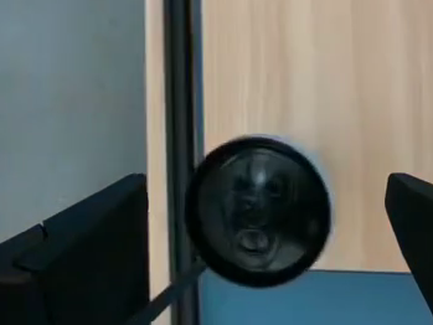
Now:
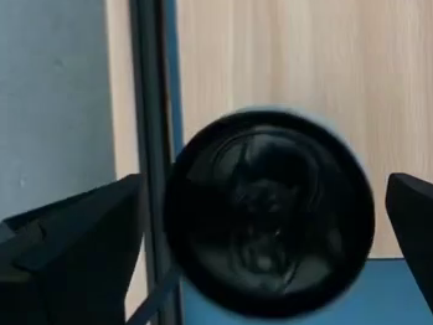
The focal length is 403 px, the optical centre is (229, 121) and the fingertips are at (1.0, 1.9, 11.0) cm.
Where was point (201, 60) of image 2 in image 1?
[222, 94]
